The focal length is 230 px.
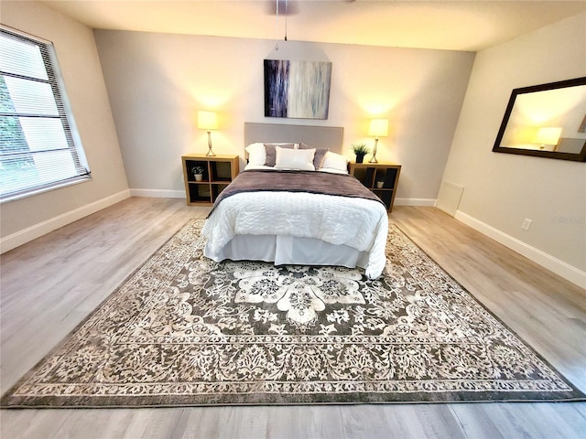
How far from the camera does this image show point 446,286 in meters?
1.96

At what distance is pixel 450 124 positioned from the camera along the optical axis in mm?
3646

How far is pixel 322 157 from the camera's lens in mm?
3252

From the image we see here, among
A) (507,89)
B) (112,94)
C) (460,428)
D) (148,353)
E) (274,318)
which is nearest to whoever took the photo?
(460,428)

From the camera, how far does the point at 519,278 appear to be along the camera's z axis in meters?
2.12

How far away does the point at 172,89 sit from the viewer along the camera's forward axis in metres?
3.38

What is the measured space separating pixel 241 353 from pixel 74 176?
10.7 ft

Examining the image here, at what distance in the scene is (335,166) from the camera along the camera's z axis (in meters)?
3.21

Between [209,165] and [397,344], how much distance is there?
3.18m

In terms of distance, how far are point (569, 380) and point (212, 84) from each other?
177 inches

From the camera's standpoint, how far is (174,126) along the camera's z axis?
11.6 feet

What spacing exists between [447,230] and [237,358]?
3072mm

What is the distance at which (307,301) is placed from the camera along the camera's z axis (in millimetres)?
1728

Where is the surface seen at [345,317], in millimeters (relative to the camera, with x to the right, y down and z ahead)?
(368, 688, 1595)

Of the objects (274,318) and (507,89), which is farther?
(507,89)

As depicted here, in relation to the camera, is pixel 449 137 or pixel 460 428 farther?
pixel 449 137

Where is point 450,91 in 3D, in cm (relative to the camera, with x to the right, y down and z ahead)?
(240, -196, 348)

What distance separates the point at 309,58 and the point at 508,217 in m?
3.33

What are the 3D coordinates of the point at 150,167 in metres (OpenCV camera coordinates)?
(-2.33, -0.85, 3.73)

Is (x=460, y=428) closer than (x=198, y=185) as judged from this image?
Yes

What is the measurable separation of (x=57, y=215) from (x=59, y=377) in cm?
232

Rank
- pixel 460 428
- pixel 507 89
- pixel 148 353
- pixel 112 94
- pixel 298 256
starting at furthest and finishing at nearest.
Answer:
pixel 112 94, pixel 507 89, pixel 298 256, pixel 148 353, pixel 460 428

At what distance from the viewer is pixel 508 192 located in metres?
2.78
